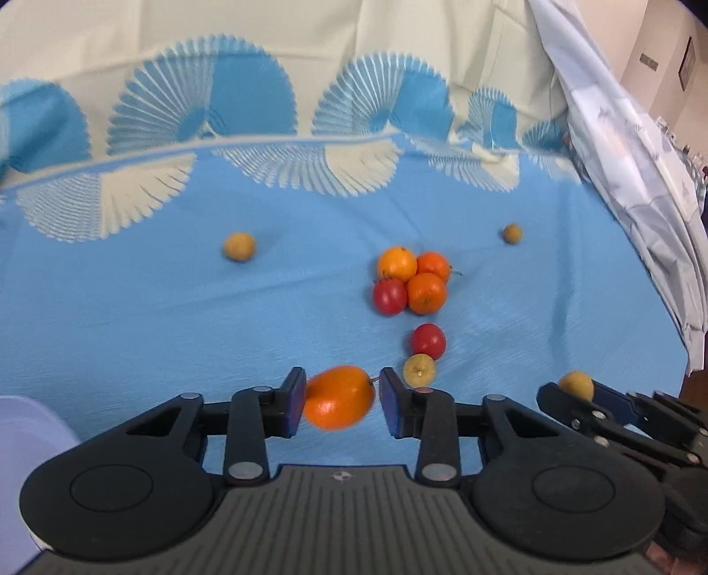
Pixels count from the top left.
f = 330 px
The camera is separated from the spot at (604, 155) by 0.546 m.
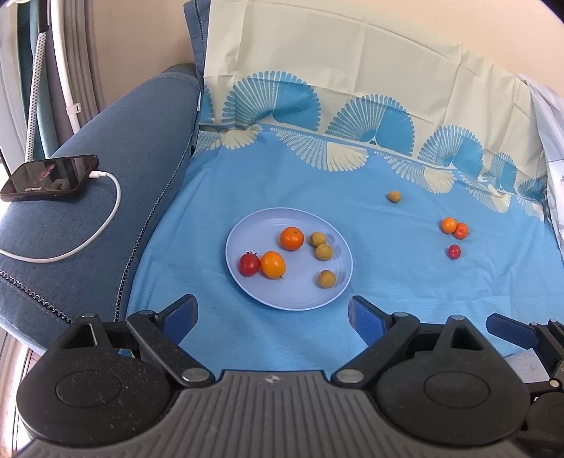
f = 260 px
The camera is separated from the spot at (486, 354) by 0.056 m.
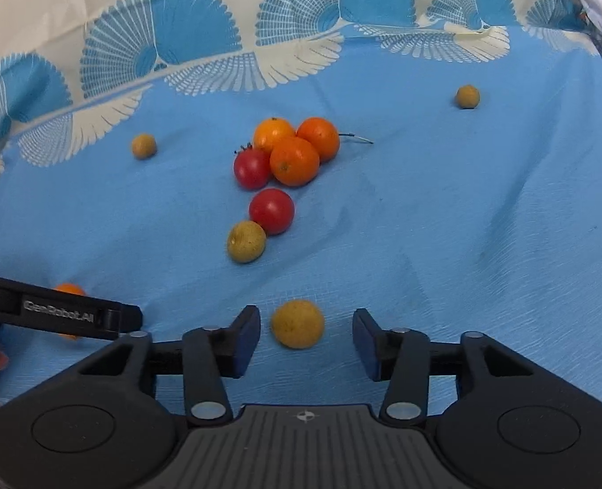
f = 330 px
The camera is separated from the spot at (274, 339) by 0.172 m.
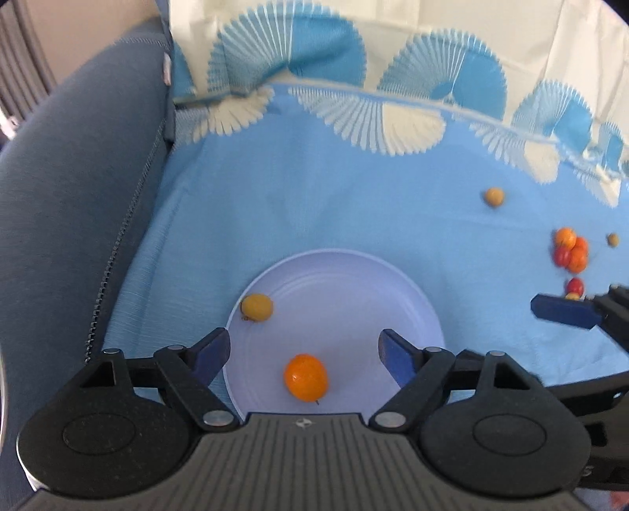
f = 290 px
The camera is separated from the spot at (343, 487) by 0.041 m.
